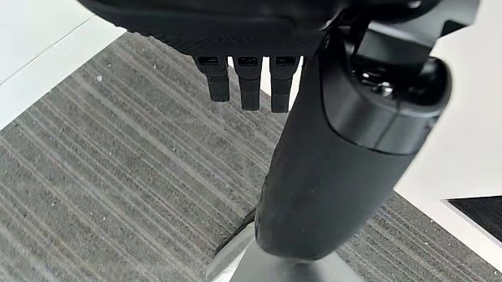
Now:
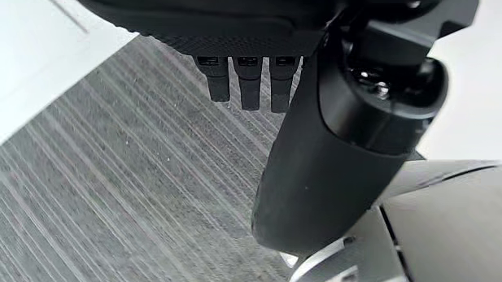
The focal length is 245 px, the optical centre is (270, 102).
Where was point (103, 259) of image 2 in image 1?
out of view
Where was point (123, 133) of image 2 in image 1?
[48, 194]
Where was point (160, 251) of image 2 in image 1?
out of view
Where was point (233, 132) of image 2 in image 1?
[181, 177]
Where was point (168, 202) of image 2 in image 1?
[105, 270]
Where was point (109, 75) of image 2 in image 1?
[30, 126]
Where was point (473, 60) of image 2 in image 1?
hidden
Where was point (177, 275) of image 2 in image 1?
out of view
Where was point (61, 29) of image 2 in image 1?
out of view
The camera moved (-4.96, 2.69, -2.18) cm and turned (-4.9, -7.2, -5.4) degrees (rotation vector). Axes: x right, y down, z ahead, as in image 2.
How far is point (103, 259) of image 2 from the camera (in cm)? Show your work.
In image 1: out of view, so can't triangulate
Depth by eye ≈ 50.7 cm
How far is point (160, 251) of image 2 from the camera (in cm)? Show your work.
In image 1: out of view, so can't triangulate
Depth by eye ≈ 51.8 cm
